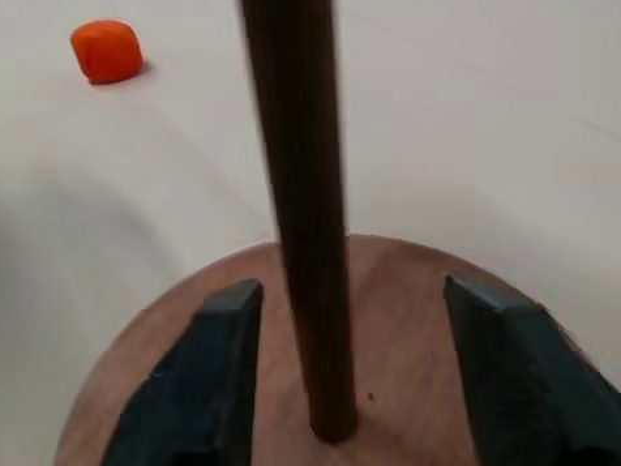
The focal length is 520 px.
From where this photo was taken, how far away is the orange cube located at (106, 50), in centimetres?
Its depth is about 32.1 centimetres.

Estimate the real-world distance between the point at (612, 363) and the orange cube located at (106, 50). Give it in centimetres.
approx 31.5 centimetres

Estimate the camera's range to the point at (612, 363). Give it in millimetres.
Around 166 millimetres.

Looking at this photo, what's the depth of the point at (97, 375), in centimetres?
Roughly 14.4 centimetres.

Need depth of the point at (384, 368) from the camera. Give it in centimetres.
Looks like 13.6 centimetres.

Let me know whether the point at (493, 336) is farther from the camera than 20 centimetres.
no

